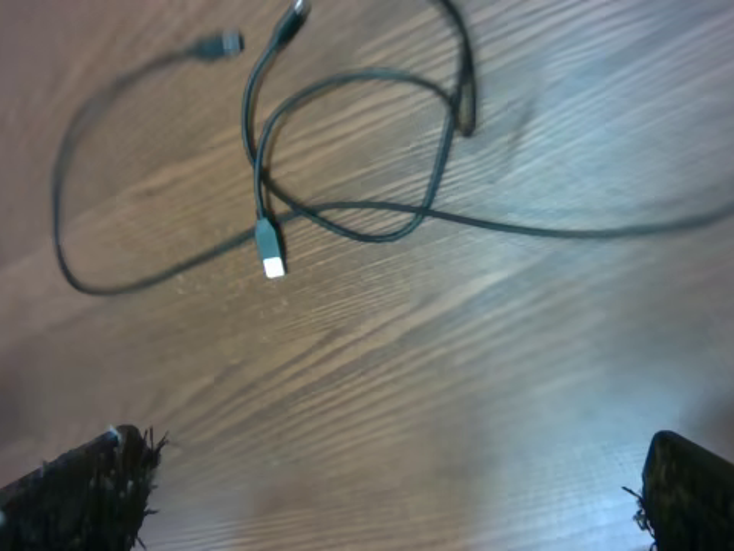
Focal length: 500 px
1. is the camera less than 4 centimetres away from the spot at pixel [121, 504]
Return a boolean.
false
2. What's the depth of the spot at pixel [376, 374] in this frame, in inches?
roughly 13.4 inches
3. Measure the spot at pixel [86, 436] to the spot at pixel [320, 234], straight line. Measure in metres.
roughly 0.317 metres
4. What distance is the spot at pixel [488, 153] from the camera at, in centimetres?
roughly 29.1 centimetres
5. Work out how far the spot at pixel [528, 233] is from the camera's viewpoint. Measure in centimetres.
roughly 28.6 centimetres
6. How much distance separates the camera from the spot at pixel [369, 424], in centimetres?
roughly 34.8 centimetres
